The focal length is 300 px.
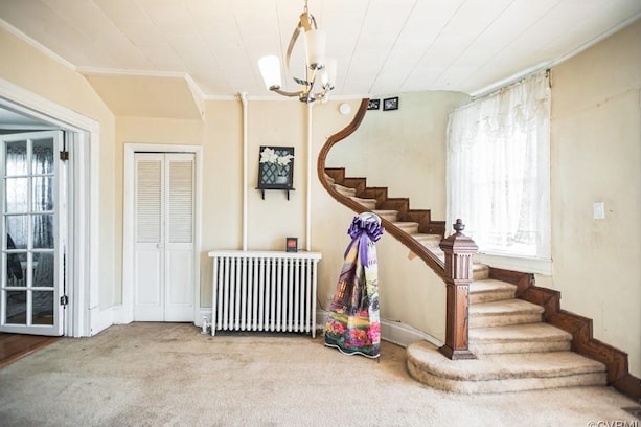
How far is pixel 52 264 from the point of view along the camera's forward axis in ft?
10.1

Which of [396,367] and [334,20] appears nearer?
[334,20]

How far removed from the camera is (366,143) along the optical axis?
4.31 m

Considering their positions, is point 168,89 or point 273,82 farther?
point 168,89

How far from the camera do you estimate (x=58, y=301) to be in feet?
9.86

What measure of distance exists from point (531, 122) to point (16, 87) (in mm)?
4342

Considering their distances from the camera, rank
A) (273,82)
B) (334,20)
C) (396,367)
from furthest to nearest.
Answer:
(396,367) > (334,20) > (273,82)

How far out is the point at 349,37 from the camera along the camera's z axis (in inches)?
92.0

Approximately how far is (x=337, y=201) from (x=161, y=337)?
7.69 feet

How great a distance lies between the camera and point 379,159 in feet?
13.9

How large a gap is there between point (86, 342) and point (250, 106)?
298 cm

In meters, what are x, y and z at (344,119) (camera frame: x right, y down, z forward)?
(0.28, -1.09, 3.53)

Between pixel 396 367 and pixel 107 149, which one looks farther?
pixel 107 149

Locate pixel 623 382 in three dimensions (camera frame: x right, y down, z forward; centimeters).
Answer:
(214, 119, 214)

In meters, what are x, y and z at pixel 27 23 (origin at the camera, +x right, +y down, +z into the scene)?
(-2.14, -1.39, 2.19)

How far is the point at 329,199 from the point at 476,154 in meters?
1.72

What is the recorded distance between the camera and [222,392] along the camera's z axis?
83.2 inches

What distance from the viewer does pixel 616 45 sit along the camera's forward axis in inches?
88.2

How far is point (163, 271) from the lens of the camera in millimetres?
3502

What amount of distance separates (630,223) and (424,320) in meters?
1.66

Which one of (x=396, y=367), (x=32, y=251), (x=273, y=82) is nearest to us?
(x=273, y=82)

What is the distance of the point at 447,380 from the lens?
7.18 ft

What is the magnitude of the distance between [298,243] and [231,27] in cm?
217
